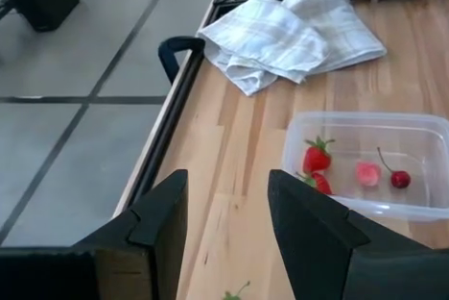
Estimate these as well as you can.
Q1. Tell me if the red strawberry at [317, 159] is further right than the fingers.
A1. Yep.

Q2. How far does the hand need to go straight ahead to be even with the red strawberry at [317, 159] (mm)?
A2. 248

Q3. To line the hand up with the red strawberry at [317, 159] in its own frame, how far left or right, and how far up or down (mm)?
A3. 125 to the right / 105 down

